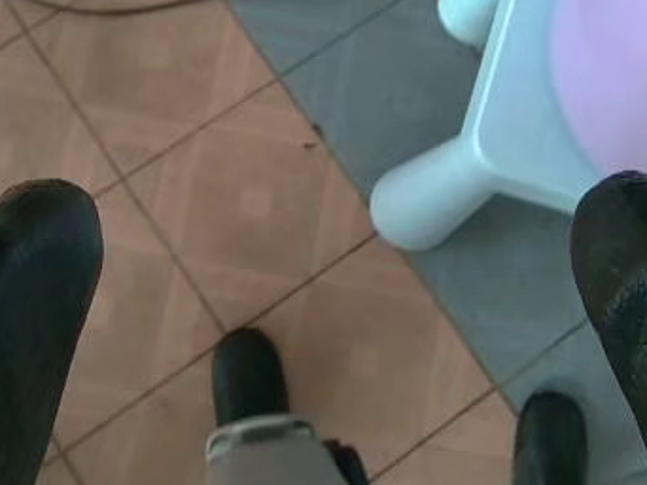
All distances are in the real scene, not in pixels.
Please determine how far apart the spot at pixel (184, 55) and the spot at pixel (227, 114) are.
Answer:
~3.0 inches
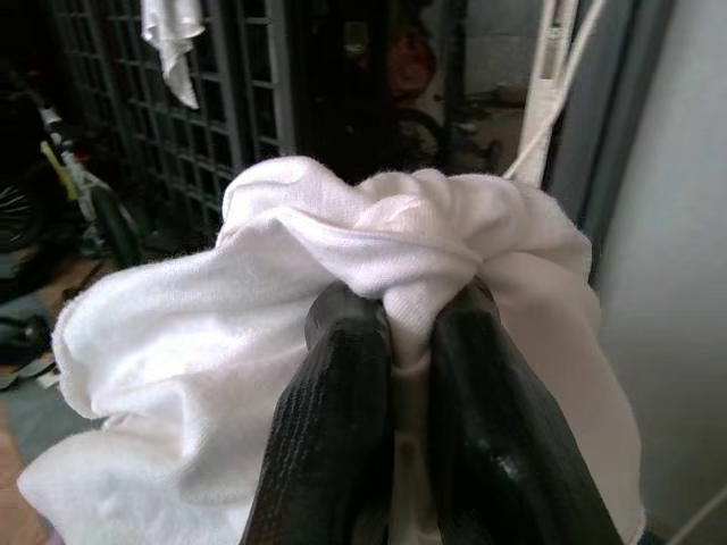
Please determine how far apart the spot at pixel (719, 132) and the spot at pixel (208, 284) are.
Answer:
~25.8 inches
